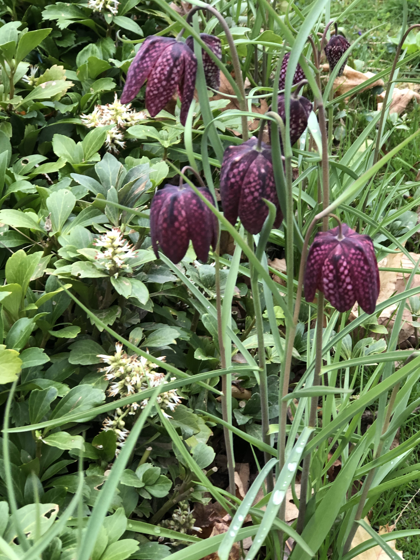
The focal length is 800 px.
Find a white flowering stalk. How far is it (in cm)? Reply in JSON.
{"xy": [133, 384], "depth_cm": 45.2}
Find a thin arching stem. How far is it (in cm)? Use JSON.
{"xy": [233, 60], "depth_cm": 34.8}
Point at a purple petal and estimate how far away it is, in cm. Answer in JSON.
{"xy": [235, 175], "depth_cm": 34.1}
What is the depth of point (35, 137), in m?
0.631
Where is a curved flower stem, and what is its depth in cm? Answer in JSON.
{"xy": [261, 361], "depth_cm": 39.9}
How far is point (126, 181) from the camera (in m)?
0.531
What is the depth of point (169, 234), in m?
0.352
